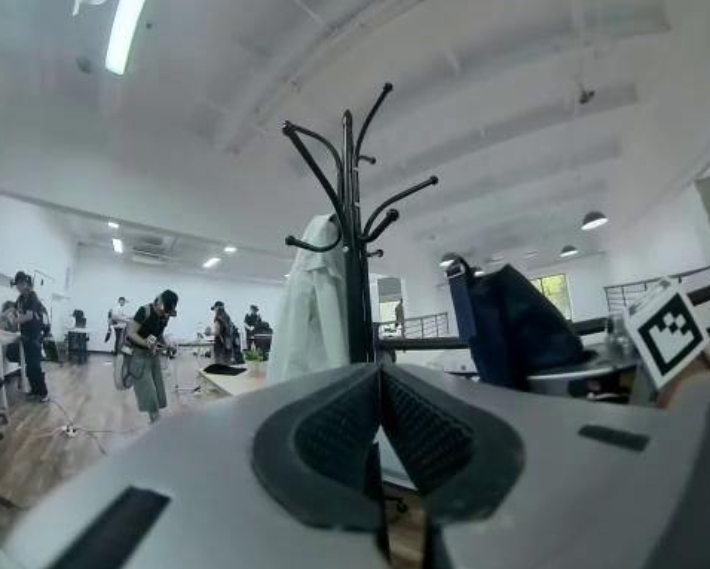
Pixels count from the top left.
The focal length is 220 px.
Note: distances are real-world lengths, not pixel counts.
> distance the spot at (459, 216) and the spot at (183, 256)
701.9 centimeters
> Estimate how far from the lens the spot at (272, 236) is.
323.3 centimeters
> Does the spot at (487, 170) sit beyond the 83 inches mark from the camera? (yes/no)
yes
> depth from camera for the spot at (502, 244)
576.1 centimeters
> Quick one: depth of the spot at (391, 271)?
541.8 centimeters
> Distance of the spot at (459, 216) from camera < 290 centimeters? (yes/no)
no
